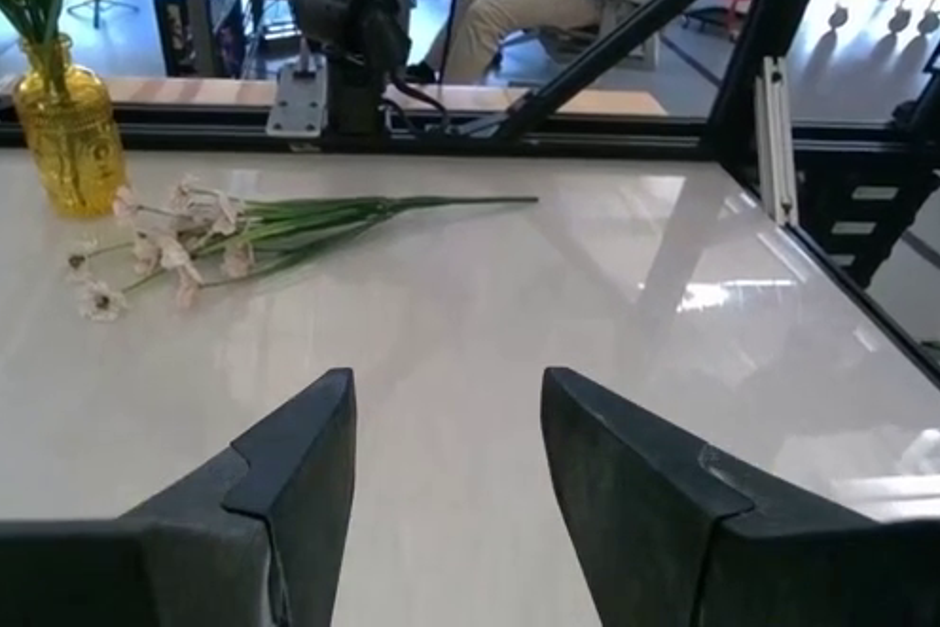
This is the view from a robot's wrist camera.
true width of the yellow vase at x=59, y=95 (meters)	0.062
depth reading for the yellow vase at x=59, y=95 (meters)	0.431
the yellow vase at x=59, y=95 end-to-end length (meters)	0.123
